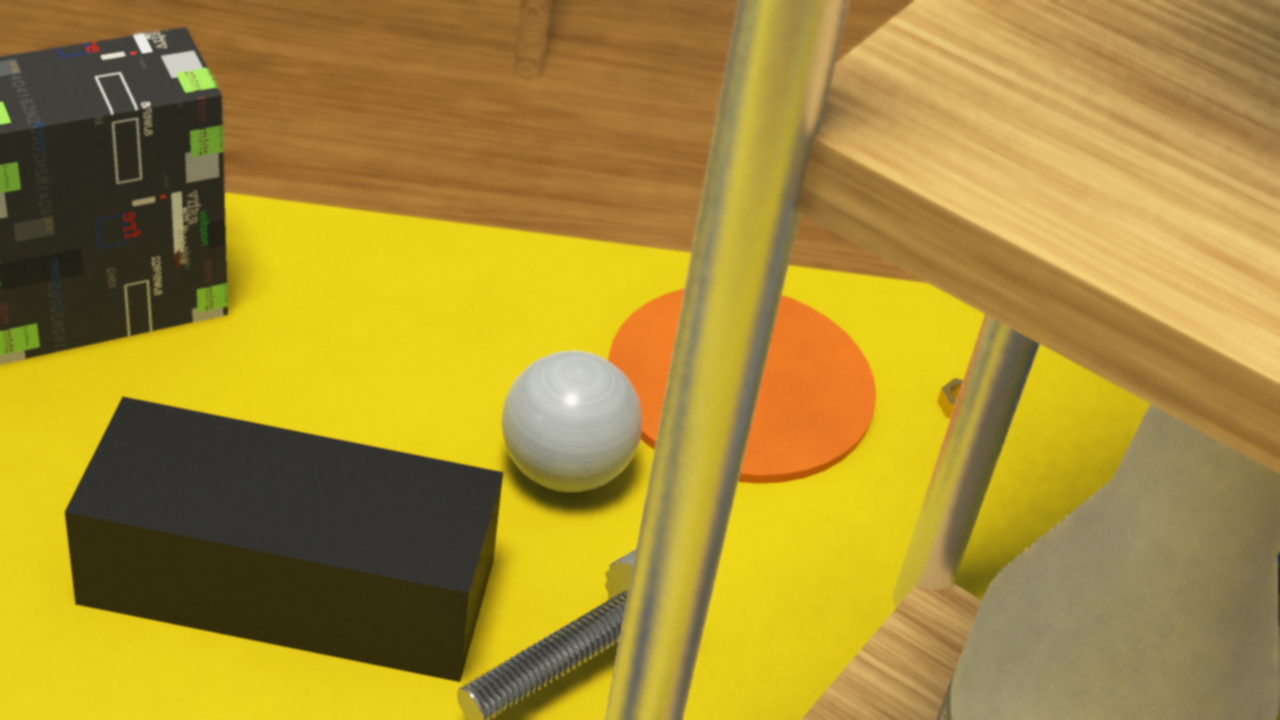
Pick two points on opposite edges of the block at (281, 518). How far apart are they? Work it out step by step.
True size ≈ 5.9 cm
Edges: (258, 641), (299, 432)
Size in the image = √((299 - 258)² + (641 - 432)²) = 213 px
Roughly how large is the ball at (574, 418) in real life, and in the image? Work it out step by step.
True size ≈ 4.2 cm
Edges: (522, 471), (621, 372)
Size in the image = √((621 - 522)² + (471 - 372)²) = 140 px
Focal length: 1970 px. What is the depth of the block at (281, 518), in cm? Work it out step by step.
Distance = focal length × true size / size in the image = 1970 × 5.9 / 213 = 54.6 cm
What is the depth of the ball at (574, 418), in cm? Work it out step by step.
Distance = focal length × true size / size in the image = 1970 × 4.2 / 140 = 59.1 cm
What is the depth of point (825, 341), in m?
0.664
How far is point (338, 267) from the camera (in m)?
0.667
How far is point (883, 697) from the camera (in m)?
0.545
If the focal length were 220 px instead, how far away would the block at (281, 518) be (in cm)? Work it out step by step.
Distance = focal length × true size / size in the image = 220 × 5.9 / 213 = 6.1 cm
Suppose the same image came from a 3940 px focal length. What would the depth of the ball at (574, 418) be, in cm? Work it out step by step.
Distance = focal length × true size / size in the image = 3940 × 4.2 / 140 = 118.2 cm
